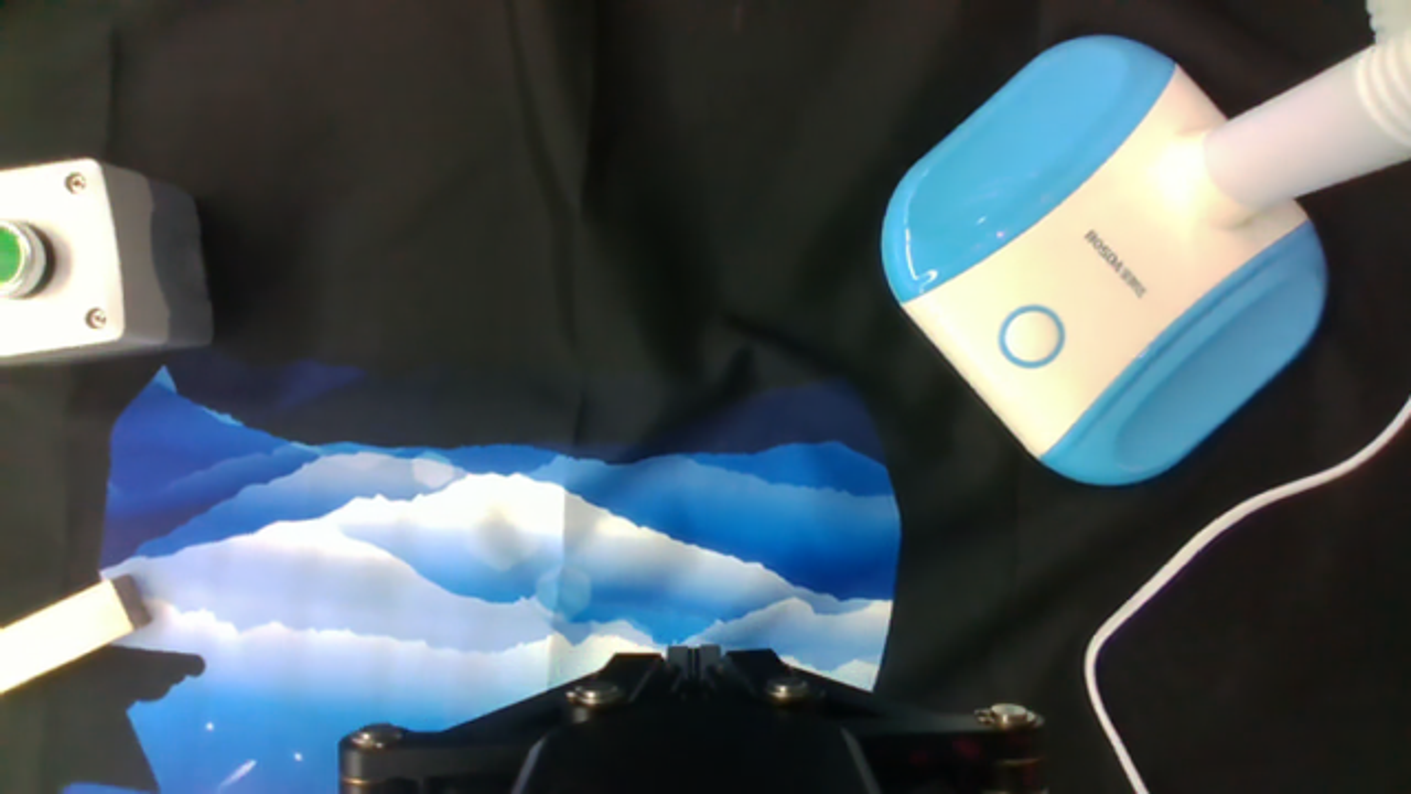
(1) What's the button's width? A rough figure will do.
Solution: 0.03 m.
(2) How far away from the viewer does the desk lamp sit? A rough figure will do.
Solution: 0.42 m.
(3) Let me check the distance from the desk lamp near (1103, 252) to the button near (1030, 338). A rough figure will do.
Solution: 0.05 m.
